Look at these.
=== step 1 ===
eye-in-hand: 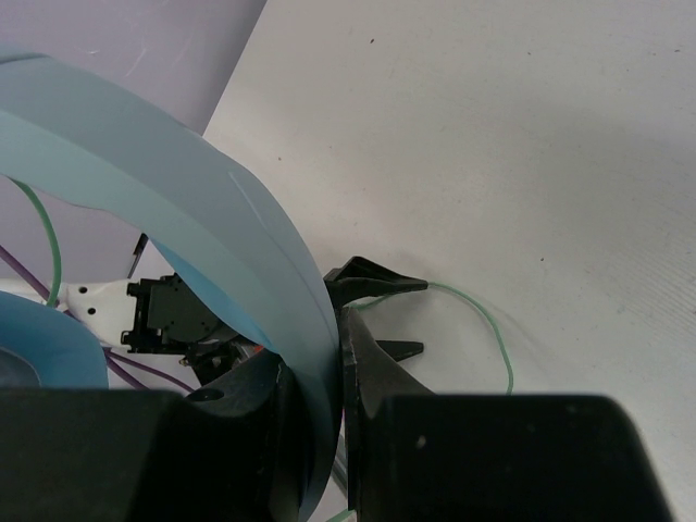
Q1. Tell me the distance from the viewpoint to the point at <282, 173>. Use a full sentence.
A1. The camera sees the point at <282, 173> at a depth of 648 millimeters.

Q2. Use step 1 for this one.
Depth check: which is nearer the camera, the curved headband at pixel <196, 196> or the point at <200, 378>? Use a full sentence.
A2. Looking at the curved headband at pixel <196, 196> and the point at <200, 378>, the camera sits closer to the curved headband at pixel <196, 196>.

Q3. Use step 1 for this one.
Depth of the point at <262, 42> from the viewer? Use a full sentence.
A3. The point at <262, 42> lies at roughly 744 millimeters from the camera.

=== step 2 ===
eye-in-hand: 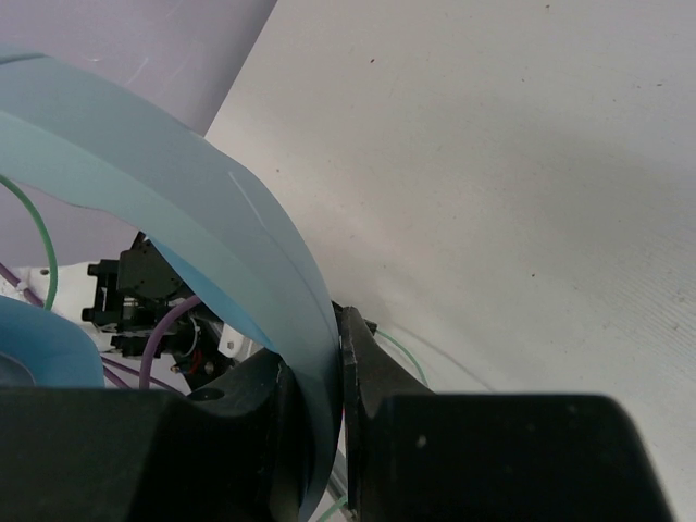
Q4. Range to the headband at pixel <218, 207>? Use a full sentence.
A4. The picture puts the headband at pixel <218, 207> at a depth of 78 millimeters.

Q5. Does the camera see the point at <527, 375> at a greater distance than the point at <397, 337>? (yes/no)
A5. no

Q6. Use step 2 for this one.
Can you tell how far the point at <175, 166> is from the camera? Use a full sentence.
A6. The point at <175, 166> is at a depth of 74 millimeters.

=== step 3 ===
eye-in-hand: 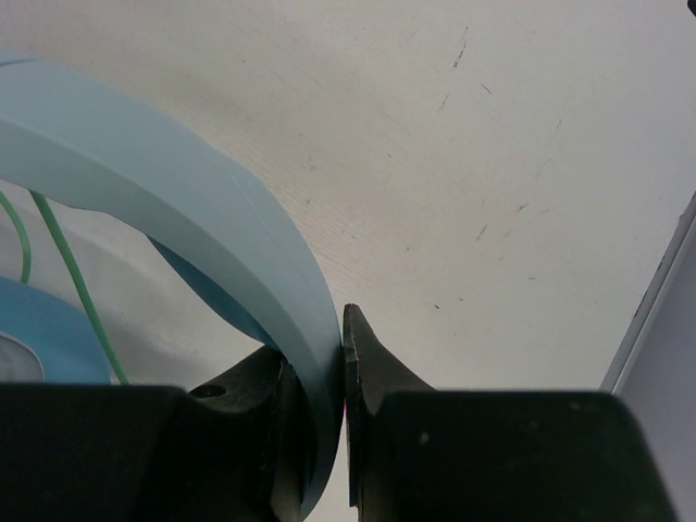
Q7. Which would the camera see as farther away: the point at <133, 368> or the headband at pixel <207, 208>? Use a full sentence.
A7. Between the point at <133, 368> and the headband at pixel <207, 208>, the object deeper in the scene is the point at <133, 368>.

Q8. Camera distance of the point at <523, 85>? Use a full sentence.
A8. The distance from the camera to the point at <523, 85> is 337 millimeters.

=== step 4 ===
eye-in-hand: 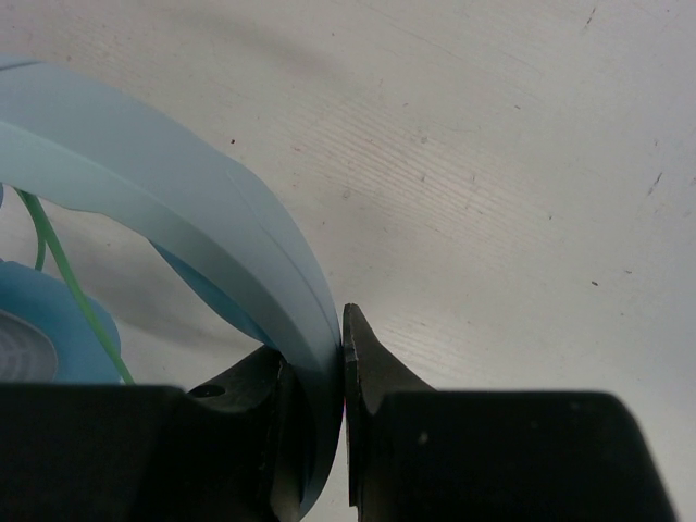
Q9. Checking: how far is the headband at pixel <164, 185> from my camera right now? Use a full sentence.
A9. The depth at the headband at pixel <164, 185> is 70 millimeters.

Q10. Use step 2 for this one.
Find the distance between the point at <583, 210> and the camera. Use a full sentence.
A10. The estimated depth of the point at <583, 210> from the camera is 387 millimeters.

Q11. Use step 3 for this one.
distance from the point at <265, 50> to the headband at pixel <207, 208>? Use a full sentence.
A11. Measured in 3D, the distance from the point at <265, 50> to the headband at pixel <207, 208> is 239 millimeters.

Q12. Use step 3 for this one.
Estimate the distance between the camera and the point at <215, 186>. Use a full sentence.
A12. From the lens, the point at <215, 186> is about 81 millimeters away.

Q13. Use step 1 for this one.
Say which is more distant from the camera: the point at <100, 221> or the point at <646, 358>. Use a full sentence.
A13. In terms of distance to the camera, between the point at <100, 221> and the point at <646, 358> the larger belongs to the point at <100, 221>.

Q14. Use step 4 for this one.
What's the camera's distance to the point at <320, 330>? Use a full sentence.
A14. In camera coordinates, the point at <320, 330> has a depth of 97 millimeters.

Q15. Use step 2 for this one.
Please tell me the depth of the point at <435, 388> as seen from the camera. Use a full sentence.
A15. The distance from the camera to the point at <435, 388> is 440 millimeters.

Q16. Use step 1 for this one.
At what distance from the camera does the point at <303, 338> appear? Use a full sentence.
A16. Seen from the camera, the point at <303, 338> lies at a depth of 92 millimeters.

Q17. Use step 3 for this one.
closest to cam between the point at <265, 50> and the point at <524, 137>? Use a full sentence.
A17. Depth-wise, of the point at <265, 50> and the point at <524, 137>, the nearer is the point at <265, 50>.

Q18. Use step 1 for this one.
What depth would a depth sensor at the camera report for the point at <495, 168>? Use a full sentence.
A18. The point at <495, 168> has a depth from the camera of 428 millimeters.

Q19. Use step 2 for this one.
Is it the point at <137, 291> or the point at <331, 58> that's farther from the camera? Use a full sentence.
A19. Between the point at <137, 291> and the point at <331, 58>, the more distant from the lens is the point at <331, 58>.

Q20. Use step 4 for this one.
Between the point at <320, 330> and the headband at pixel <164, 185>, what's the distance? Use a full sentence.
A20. The Euclidean distance from the point at <320, 330> to the headband at pixel <164, 185> measures 46 millimeters.

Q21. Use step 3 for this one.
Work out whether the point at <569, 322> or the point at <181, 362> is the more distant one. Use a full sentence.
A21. Between the point at <569, 322> and the point at <181, 362>, the greater distance from the camera belongs to the point at <569, 322>.

